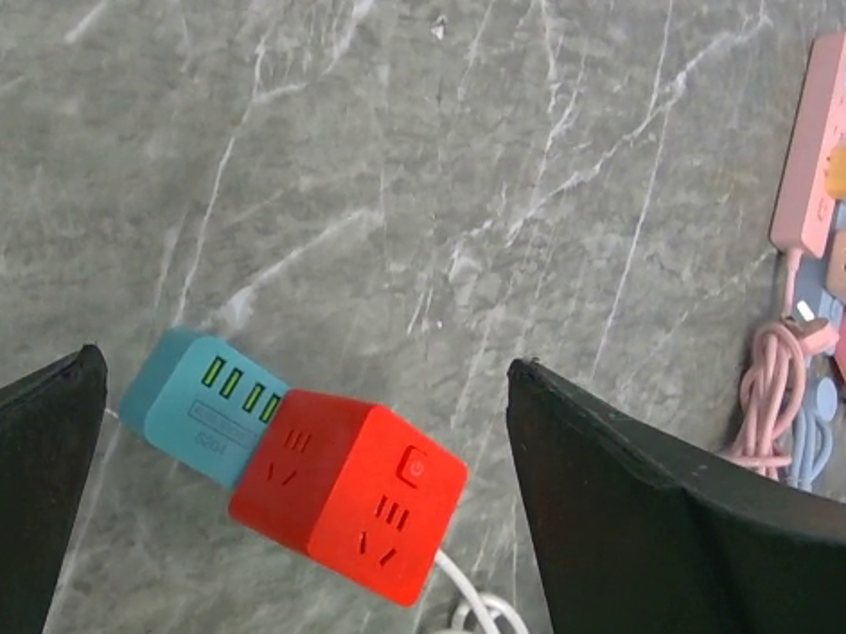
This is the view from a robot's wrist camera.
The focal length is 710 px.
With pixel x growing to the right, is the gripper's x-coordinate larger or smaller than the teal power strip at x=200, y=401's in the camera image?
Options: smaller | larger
larger
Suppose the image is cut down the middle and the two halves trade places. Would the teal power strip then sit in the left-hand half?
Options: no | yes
no
